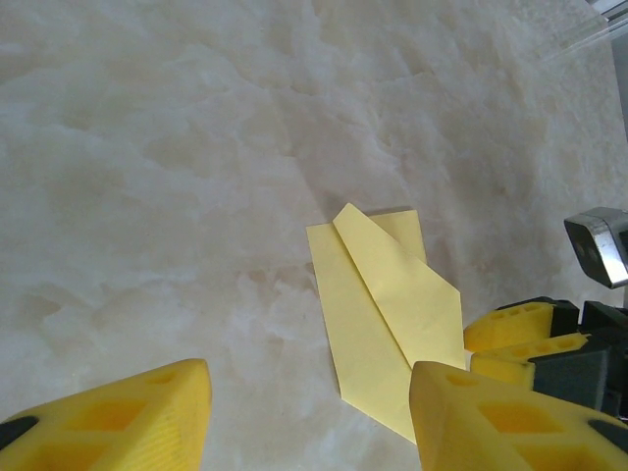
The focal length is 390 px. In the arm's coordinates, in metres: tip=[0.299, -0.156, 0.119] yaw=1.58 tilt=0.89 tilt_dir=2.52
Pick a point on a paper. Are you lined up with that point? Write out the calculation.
Paper: pixel (391, 313)
Where the gripper would land if lowered straight down: (175, 353)
Offset right in the image ~ 0.138 m
Offset up in the image ~ 0.021 m
Image right, in the arm's axes = (cos(yaw), sin(yaw)) = (cos(1.58), sin(1.58)) = (-0.009, 1.000)
Image up, in the arm's axes = (-sin(yaw), cos(yaw)) = (-1.000, -0.009)
Move = offset right * image right + offset up * image up = 0.138 * (-0.009, 1.000) + 0.021 * (-1.000, -0.009) = (-0.022, 0.138) m
Target = tip + move = (0.299, -0.156) + (-0.022, 0.138) = (0.277, -0.018) m
Distance to move = sqrt((-0.022)**2 + 0.138**2) = 0.140 m
Lined up (within 0.02 m)? 0.140 >= 0.02, so no
